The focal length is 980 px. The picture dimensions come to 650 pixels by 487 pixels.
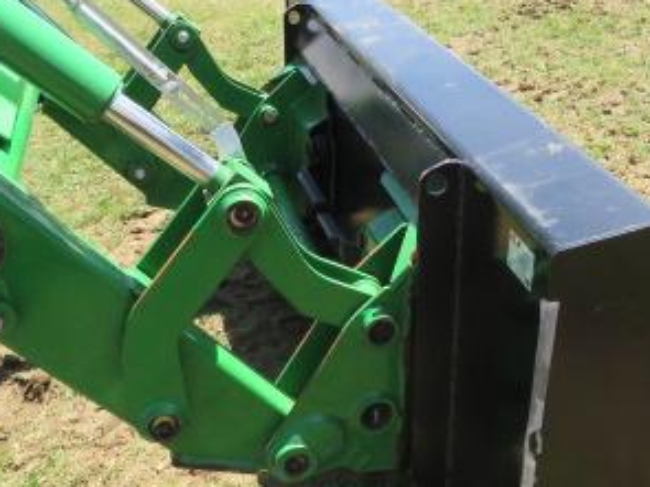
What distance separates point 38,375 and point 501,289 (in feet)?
6.60

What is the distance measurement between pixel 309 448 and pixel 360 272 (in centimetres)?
40

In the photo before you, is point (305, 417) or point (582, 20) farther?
point (582, 20)

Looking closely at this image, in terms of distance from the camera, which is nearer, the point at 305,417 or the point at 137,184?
the point at 305,417

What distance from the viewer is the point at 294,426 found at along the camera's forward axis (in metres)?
2.10

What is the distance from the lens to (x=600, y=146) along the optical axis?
4.25 meters

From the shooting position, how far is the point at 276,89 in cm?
349

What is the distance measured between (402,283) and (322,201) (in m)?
1.27

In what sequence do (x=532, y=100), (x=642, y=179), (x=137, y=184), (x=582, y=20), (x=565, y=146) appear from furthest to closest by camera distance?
(x=582, y=20)
(x=532, y=100)
(x=642, y=179)
(x=137, y=184)
(x=565, y=146)

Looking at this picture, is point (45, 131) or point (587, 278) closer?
point (587, 278)

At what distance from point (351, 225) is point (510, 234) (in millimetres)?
1276

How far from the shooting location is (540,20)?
19.6 ft

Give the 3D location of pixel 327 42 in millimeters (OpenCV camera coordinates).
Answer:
(11, -685, 3370)

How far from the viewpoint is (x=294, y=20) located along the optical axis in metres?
3.67

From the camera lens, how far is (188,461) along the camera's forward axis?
2.07 m

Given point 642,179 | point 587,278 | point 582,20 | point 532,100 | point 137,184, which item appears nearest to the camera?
point 587,278

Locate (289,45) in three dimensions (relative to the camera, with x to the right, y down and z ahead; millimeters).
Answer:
(-128, -750, 3748)

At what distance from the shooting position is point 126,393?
6.46 feet

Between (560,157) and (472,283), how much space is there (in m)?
0.32

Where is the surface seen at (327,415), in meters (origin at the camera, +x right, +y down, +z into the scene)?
(0.01, 0.37, 2.12)

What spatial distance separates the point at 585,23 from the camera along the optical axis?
5750mm

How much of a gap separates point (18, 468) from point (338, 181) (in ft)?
4.31

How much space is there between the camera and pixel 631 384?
1.81 metres
